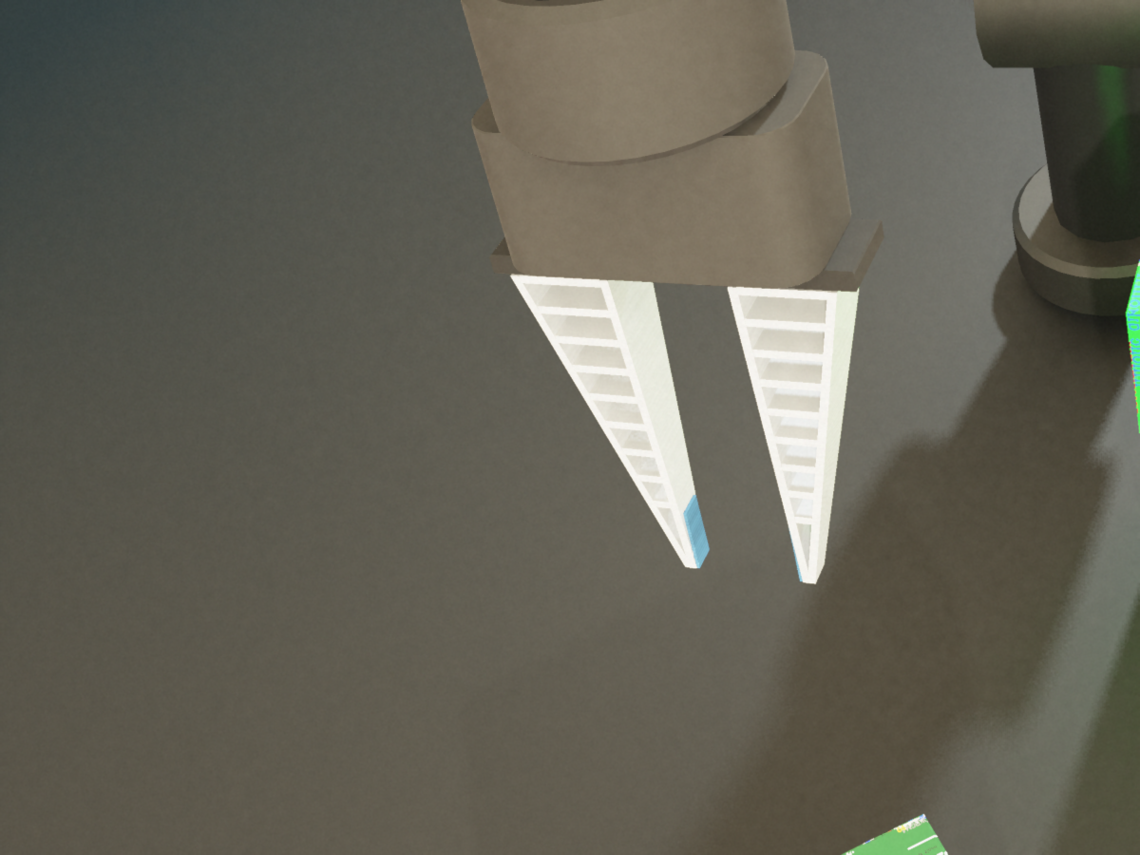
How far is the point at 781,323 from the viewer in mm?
447

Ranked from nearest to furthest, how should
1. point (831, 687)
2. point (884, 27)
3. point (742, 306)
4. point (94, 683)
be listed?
point (742, 306) → point (831, 687) → point (94, 683) → point (884, 27)

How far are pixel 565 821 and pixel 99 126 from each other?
2.478ft

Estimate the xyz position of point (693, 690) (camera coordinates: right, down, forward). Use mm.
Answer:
(58, 125, 851)

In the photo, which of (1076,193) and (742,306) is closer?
(742,306)

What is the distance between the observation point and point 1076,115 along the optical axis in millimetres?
859

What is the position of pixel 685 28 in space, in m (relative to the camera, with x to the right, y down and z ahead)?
(0.025, -0.086, 0.385)

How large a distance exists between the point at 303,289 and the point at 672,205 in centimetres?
74.7

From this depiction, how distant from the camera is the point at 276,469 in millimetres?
1040

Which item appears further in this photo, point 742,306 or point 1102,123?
point 1102,123

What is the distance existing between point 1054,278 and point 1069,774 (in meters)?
0.278

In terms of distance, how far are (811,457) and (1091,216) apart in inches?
18.89

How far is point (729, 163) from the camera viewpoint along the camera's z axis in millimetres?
410

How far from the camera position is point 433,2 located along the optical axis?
132.6cm

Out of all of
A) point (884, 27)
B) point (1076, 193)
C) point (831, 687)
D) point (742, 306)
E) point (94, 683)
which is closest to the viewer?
point (742, 306)

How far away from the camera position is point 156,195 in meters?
1.268

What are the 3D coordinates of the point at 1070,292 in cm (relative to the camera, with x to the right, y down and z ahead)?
(25.7, -7.0, 92.1)

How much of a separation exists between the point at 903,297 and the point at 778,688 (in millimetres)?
255

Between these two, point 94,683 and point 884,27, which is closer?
point 94,683

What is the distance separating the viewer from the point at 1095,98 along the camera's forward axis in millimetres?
847

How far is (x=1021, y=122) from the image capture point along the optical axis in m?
1.045

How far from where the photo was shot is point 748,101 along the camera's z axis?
15.87 inches

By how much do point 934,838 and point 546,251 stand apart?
0.260 meters
